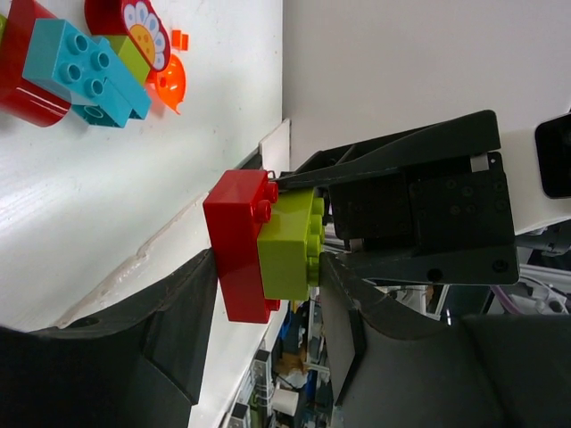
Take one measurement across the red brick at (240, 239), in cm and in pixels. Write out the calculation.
Real span ≈ 7.1 cm
Edge pixels: (240, 169), (241, 322)
Span in pixels = sqrt((241 - 240)^2 + (322 - 169)^2) = 153 px
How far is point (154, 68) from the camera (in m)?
0.279
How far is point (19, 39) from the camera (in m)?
0.177
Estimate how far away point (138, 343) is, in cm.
6.6
